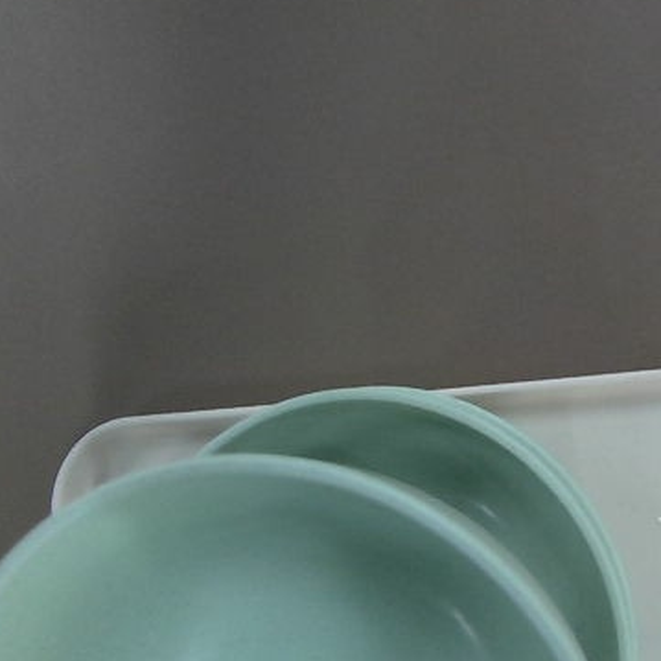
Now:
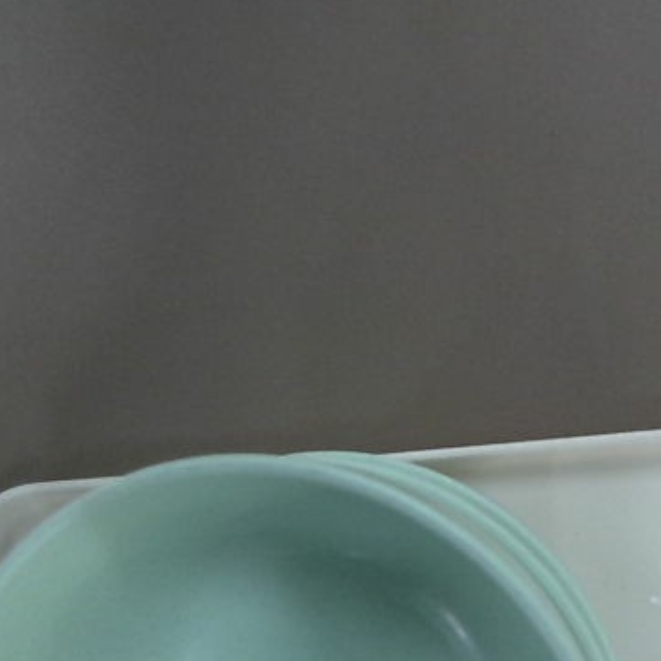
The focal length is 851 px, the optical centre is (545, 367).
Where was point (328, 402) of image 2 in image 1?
[379, 345]
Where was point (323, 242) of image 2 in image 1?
[374, 205]
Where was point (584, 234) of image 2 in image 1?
[603, 197]
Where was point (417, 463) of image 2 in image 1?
[456, 398]
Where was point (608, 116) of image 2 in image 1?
[624, 91]
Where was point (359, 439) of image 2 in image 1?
[406, 377]
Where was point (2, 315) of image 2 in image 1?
[99, 271]
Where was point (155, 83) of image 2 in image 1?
[227, 66]
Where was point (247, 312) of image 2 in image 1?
[309, 267]
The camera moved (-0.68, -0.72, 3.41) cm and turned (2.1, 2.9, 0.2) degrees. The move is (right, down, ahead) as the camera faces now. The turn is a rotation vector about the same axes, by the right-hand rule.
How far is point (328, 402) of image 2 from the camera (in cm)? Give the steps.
Same point in image 1: (379, 345)
Lens distortion: small
Without the rotation = (379, 345) rotated by (-2.1, -2.9, -0.2) degrees = (334, 377)
Disparity in y = 377 - 402 = -25 px
Pixels from centre = 377 - 367 = 10 px
Depth = (focal length * move down - pixels from centre * move ahead) / disparity = (851 * (-0.72) - 10 * 3.41) / (-25) = (-612.72 - 34.1) / (-25) = -646.82 / (-25) = 25.9 cm
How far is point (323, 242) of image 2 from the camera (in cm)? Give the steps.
Same point in image 1: (374, 205)
Lens distortion: small
Without the rotation = (374, 205) rotated by (-2.1, -2.9, -0.2) degrees = (329, 236)
Disparity in x = 329 - 323 = 6 px, too small to triangulate
Estimated depth ~ 25.5 cm
